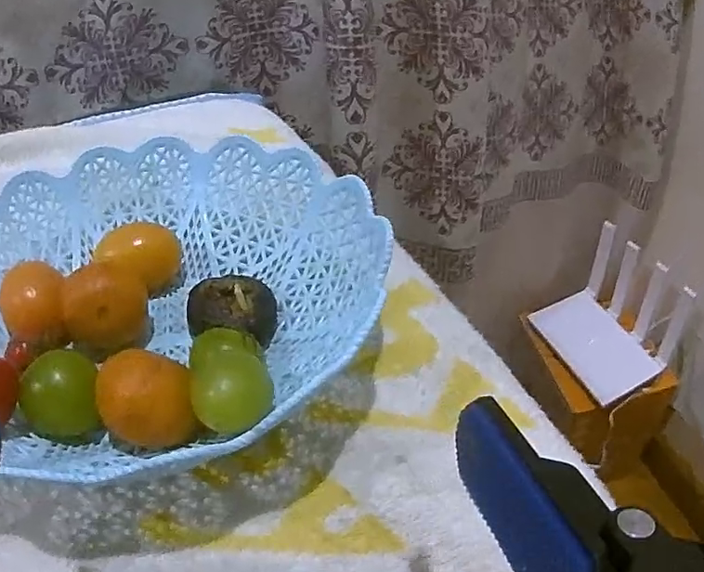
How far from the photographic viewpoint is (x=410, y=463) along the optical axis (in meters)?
0.198

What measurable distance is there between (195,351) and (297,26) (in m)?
0.459

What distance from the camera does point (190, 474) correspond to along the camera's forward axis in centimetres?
19.1

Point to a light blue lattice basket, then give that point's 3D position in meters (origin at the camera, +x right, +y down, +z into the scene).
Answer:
(305, 214), at (-0.022, -0.034, 0.271)

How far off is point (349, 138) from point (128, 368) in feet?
1.326

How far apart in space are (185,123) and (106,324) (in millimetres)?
257

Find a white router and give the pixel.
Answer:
(602, 334)

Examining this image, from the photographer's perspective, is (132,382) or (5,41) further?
(5,41)

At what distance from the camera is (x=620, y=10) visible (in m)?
0.717

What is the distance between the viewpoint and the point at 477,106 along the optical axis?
22.86 inches

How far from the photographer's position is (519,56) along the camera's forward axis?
700mm

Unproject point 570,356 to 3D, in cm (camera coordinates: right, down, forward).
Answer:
(35.8, 11.5, 87.4)

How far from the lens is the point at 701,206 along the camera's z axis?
2.562 feet

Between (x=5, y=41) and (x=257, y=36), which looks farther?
(x=257, y=36)

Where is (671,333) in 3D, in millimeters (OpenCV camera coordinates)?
(524, 84, 821)

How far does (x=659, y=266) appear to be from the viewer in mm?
824

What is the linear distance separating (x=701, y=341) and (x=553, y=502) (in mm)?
920

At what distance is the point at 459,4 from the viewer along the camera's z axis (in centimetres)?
51.2
